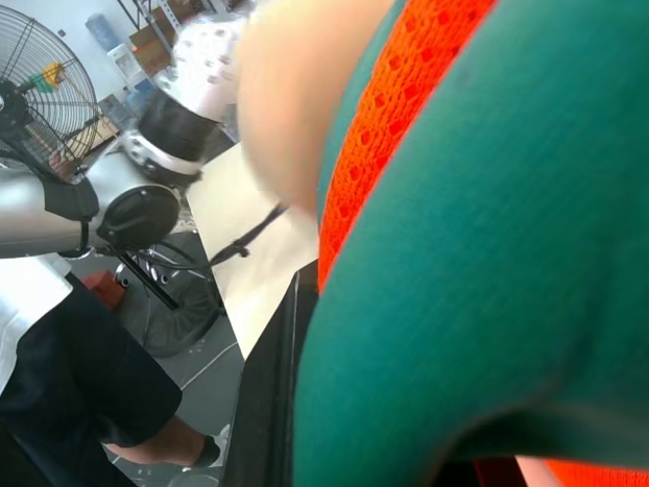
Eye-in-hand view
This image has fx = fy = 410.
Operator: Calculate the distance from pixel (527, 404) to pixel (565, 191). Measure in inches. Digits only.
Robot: 1.2
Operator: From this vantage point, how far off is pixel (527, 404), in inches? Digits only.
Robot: 2.3
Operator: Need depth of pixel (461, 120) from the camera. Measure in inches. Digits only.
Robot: 2.0
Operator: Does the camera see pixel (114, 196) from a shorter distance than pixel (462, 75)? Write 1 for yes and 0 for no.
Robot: 0
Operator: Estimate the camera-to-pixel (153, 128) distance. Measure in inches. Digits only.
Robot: 12.2
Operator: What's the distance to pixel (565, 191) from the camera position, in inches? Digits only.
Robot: 1.9
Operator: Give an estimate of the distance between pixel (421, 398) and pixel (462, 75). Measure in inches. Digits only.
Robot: 1.6
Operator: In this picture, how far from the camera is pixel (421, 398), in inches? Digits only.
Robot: 2.0
